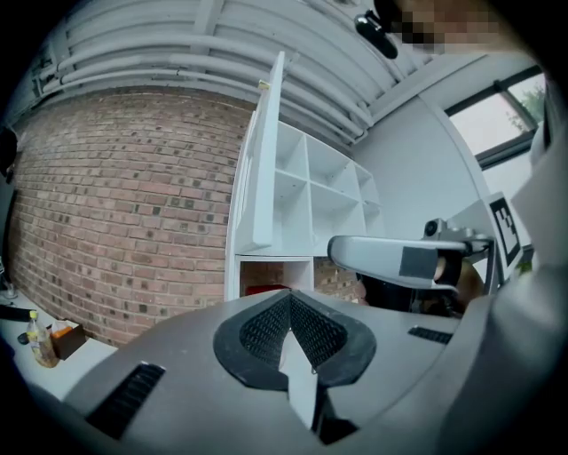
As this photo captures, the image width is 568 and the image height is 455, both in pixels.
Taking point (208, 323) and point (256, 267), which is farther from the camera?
point (256, 267)

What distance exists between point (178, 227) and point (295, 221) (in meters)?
0.56

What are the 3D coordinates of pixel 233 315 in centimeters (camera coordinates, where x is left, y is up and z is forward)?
(3.1, -5.4, 6.7)

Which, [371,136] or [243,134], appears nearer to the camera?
[243,134]

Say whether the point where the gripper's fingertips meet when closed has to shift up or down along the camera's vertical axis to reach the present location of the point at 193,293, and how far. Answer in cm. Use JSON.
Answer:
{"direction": "down", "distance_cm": 26.8}

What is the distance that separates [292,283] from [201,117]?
3.929 feet

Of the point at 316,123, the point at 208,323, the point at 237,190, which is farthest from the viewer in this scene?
the point at 316,123

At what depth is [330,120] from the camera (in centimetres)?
111.9

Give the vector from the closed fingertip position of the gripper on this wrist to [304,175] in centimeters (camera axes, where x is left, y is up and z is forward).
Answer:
(-7.6, 27.6, 46.4)

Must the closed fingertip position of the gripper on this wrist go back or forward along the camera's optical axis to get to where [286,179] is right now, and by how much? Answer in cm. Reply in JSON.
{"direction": "forward", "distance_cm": 41.9}

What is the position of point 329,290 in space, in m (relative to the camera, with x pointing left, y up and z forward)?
(-0.313, -0.465, 0.878)

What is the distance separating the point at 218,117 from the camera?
75.6 centimetres

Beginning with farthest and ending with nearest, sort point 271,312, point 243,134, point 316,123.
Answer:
point 316,123 → point 243,134 → point 271,312

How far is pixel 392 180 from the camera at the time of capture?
3.498ft

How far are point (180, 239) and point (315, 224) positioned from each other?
762mm

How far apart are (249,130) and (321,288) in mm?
988

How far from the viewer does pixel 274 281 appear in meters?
0.71

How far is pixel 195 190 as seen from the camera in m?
0.61

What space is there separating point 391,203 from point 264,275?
127.0 cm

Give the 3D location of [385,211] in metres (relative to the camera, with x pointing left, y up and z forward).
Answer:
(-0.958, 0.128, 1.113)

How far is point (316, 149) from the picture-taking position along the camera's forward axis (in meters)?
0.75

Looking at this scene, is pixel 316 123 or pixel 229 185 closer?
pixel 229 185

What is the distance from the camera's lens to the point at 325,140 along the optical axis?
1.29 metres

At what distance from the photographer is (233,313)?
0.07 m

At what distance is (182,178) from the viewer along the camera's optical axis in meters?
0.59

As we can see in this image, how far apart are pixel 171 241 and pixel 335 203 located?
2.980 ft

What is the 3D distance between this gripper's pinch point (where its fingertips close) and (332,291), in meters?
0.95
